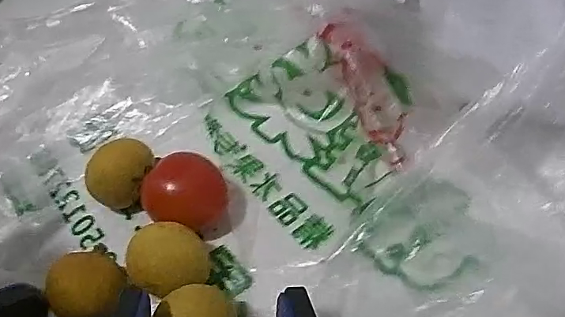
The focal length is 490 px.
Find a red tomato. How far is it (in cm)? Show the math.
Position in the image: (186, 188)
Edges: (144, 179), (227, 200)
Size in pixels = sqrt((227 - 144)^2 + (200 - 179)^2) = 86 px
True size: about 2.8 cm
Depth = focal length * true size / size in pixels = 490 * 2.8 / 86 = 16.0 cm
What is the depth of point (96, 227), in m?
0.18
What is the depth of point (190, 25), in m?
0.20
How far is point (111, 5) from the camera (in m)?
0.21
